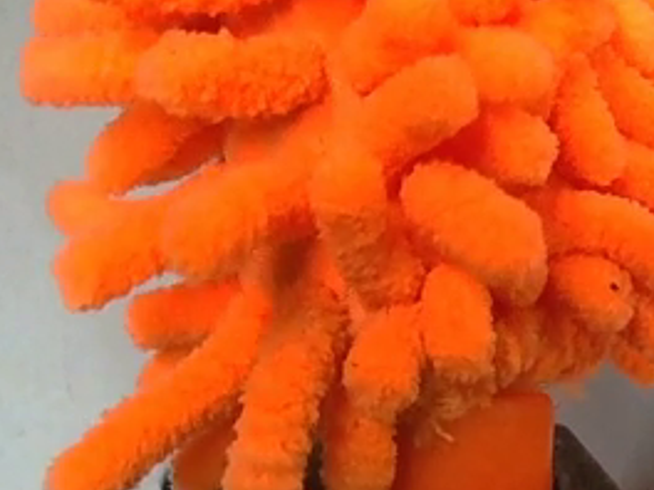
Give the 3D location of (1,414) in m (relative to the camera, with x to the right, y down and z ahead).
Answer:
(-0.119, 0.063, 0.378)

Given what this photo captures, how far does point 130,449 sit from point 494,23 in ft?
0.18

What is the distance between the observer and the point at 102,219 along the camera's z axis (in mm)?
107

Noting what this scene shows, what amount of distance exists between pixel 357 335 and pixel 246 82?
0.03 m

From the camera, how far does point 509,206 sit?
92 mm

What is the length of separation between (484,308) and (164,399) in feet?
0.11

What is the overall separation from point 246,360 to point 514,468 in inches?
1.24

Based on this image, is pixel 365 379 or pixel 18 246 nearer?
pixel 365 379

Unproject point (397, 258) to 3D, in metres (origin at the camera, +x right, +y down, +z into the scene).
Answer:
(0.007, 0.001, 0.097)

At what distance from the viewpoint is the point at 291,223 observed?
0.10 m

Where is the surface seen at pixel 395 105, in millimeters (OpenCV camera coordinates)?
(6, -13, 92)

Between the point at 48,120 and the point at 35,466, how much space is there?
0.14m

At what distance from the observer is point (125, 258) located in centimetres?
10.2

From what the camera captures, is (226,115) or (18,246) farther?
(18,246)

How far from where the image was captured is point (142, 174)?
0.11 meters

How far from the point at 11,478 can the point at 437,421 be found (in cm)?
30.3

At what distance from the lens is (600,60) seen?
4.27 inches

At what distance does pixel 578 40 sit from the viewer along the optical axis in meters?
0.10

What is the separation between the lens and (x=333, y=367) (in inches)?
3.94

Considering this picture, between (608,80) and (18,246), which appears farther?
(18,246)

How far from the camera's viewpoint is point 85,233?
104mm
